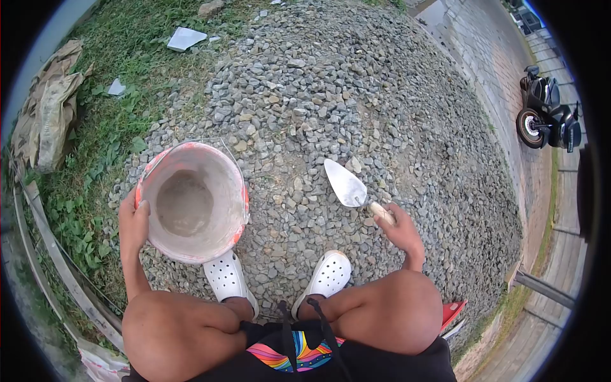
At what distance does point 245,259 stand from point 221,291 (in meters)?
0.126

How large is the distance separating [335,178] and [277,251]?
27.4cm

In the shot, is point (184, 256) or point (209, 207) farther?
point (209, 207)

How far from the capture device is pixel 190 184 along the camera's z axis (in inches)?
19.50

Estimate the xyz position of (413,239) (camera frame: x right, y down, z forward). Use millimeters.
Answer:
(251, 98, 349)

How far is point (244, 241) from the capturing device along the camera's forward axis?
1.803 feet

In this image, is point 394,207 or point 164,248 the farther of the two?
point 394,207

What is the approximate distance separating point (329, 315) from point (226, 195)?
360 millimetres

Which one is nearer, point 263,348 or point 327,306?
point 263,348

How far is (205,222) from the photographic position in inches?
19.73

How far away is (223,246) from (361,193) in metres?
0.378

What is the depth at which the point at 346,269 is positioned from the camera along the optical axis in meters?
0.541

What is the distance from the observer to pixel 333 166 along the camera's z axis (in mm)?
543

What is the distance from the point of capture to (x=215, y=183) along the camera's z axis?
1.569 ft

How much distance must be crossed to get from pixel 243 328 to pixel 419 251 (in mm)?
386

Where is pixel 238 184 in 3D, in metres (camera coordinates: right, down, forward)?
(-0.128, -0.019, 0.438)

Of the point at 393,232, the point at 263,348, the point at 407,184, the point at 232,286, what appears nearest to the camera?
the point at 263,348

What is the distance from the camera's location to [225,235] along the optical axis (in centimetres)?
42.6

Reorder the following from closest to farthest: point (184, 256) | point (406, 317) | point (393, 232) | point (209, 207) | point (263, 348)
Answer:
point (406, 317) < point (263, 348) < point (184, 256) < point (393, 232) < point (209, 207)

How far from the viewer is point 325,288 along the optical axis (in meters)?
0.502

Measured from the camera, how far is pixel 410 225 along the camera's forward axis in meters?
0.366

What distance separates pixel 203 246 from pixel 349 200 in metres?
0.387

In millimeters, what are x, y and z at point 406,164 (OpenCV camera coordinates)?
(404, -104, 619)
